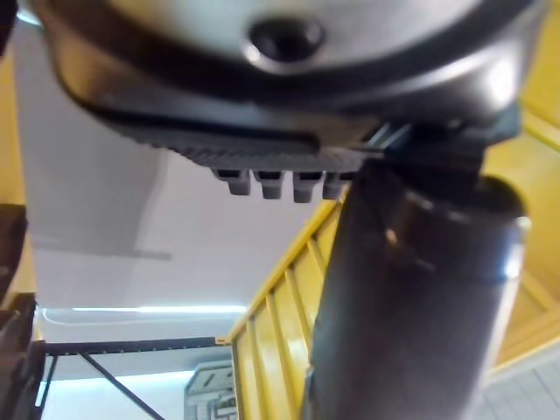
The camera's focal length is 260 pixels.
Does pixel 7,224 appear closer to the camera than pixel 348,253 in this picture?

No.

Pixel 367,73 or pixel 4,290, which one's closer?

Pixel 367,73.

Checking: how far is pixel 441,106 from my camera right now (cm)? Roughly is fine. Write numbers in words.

Five centimetres.

